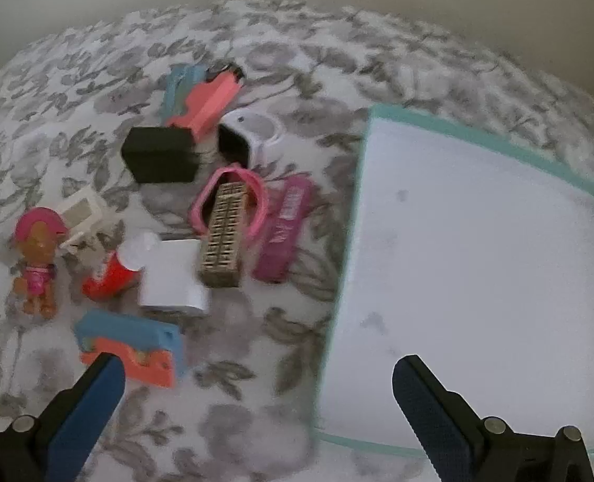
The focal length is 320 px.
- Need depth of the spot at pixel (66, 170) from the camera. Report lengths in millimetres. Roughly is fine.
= 253
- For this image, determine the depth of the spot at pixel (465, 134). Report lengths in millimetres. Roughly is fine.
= 230
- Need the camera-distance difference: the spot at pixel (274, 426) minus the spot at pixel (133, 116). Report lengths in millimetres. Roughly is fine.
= -121
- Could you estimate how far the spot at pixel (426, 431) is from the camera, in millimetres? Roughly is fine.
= 80
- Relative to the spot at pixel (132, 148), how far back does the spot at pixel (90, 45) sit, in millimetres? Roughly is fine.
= 190
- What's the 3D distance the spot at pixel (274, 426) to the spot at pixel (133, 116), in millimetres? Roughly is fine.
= 305
